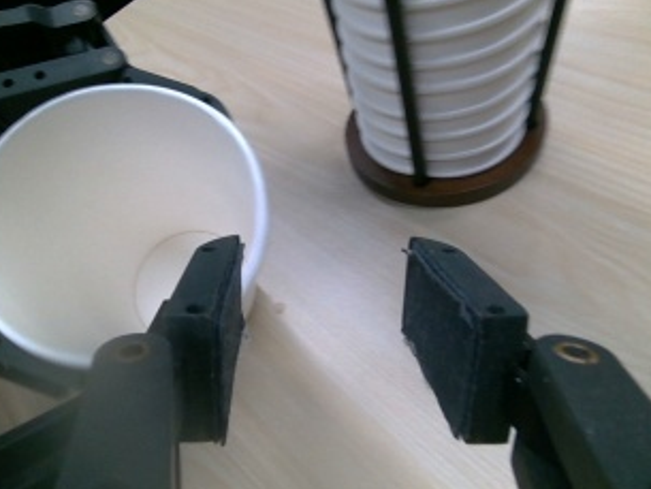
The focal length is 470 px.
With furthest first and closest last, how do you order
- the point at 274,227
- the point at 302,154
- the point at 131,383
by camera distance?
the point at 302,154, the point at 274,227, the point at 131,383

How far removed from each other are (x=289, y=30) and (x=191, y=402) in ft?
1.183

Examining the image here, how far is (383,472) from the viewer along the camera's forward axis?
7.13 inches

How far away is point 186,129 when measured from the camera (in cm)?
15.5

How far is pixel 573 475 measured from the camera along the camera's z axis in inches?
2.25

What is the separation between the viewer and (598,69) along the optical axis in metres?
0.277

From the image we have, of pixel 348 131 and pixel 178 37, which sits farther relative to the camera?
pixel 178 37

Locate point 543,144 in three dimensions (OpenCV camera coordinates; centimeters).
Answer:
(11.4, -5.3, 25.5)

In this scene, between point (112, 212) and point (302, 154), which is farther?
point (302, 154)

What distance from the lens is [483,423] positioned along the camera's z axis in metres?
0.081

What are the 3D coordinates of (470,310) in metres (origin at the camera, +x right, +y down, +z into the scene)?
(0.023, 0.011, 0.078)

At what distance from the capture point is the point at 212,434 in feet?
0.243

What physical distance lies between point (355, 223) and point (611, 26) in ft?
0.659

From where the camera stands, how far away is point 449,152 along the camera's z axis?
0.228m

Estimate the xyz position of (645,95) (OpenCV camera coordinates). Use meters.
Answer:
(0.168, -0.079, 0.259)

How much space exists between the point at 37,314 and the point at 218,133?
0.266ft

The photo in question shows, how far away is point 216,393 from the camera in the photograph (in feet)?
0.239

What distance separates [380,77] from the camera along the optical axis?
0.671ft

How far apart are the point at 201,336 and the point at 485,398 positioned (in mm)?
48

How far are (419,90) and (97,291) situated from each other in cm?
15.5

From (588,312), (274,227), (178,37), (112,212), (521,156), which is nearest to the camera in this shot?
(112,212)

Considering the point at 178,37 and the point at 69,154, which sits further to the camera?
the point at 178,37

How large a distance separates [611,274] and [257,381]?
0.161 m
